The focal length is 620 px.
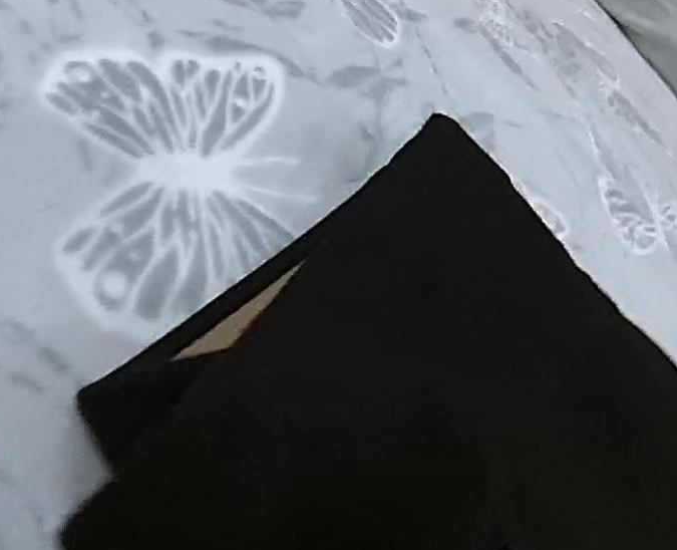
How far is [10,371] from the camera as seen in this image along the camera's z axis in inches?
4.47

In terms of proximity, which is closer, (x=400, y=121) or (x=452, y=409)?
(x=452, y=409)

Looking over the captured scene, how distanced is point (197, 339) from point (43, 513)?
2.05 inches

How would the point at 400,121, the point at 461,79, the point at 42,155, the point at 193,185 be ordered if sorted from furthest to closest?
the point at 461,79, the point at 400,121, the point at 193,185, the point at 42,155

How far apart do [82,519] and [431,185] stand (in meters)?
0.12

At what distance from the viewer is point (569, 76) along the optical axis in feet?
1.39

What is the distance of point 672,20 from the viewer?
71.3 cm

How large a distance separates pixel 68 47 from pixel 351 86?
0.11m

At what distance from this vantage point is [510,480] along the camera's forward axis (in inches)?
6.12

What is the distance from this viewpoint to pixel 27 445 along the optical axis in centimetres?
10.8

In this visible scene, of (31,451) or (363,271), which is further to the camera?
(363,271)

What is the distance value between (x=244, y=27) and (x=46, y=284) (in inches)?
5.43

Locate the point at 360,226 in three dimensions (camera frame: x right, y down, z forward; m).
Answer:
(0.006, -0.013, 0.159)

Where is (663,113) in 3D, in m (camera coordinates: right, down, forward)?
(0.361, -0.186, 0.599)

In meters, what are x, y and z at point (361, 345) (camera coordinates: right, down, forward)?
(0.005, 0.016, 0.143)

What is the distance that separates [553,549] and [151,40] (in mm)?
200

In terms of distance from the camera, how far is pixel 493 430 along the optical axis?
6.20 inches

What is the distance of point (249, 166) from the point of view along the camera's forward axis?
182 millimetres

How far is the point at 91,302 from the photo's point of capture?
132mm

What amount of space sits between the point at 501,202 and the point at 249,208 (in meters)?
0.07

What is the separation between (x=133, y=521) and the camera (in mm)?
105

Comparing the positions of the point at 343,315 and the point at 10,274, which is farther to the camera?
the point at 343,315

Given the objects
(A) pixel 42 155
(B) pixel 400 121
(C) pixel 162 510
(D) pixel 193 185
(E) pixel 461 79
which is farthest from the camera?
(E) pixel 461 79
